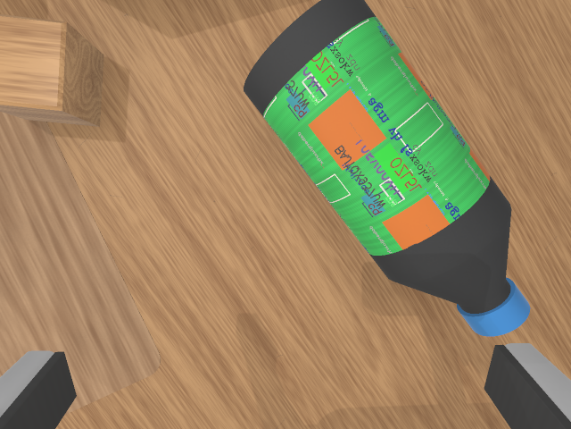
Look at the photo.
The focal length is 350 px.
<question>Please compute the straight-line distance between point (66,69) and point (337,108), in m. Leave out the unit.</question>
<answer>0.12</answer>
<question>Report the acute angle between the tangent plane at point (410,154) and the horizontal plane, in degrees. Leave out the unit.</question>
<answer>2</answer>
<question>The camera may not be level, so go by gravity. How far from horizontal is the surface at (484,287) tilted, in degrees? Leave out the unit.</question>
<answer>34</answer>
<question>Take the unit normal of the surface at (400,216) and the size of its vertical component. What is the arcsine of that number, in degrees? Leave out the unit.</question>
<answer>57</answer>
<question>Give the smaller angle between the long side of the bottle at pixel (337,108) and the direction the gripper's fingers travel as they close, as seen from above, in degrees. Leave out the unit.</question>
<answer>52</answer>
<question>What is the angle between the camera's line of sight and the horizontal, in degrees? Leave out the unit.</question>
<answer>85</answer>
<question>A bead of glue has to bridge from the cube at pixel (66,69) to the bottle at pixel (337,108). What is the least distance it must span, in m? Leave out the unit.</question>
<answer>0.08</answer>
